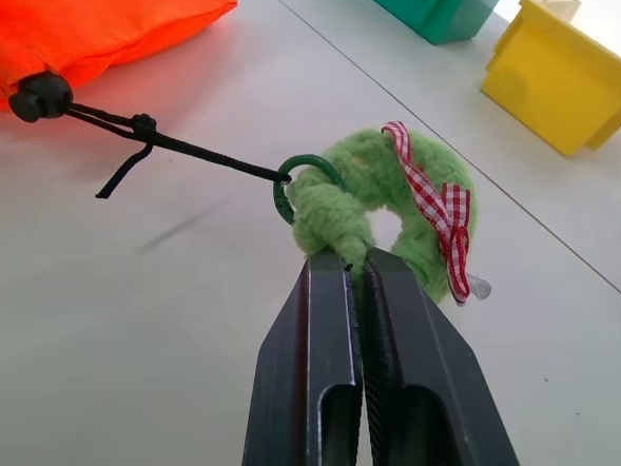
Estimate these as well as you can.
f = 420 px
Of the two, the spot at pixel (x=21, y=12) and the fuzzy green tag located at (x=382, y=196), the farther is the spot at pixel (x=21, y=12).
Of the spot at pixel (x=409, y=21) and the spot at pixel (x=55, y=5), the camera is farther from the spot at pixel (x=409, y=21).
The vector from the fuzzy green tag located at (x=382, y=196) to the spot at pixel (x=21, y=12) has a length of 6 inches.
The spot at pixel (x=167, y=264) lies at roughly 6 inches from the camera.
The nearer to the camera, of the spot at pixel (x=419, y=118) and the spot at pixel (x=382, y=337), is the spot at pixel (x=382, y=337).
The spot at pixel (x=366, y=150) lies at roughly 5 inches from the camera.
The spot at pixel (x=366, y=150) and the spot at pixel (x=382, y=337) sit about 3 inches from each other.
A straight line from the spot at pixel (x=55, y=5) to the spot at pixel (x=409, y=21) would be 14 inches long.
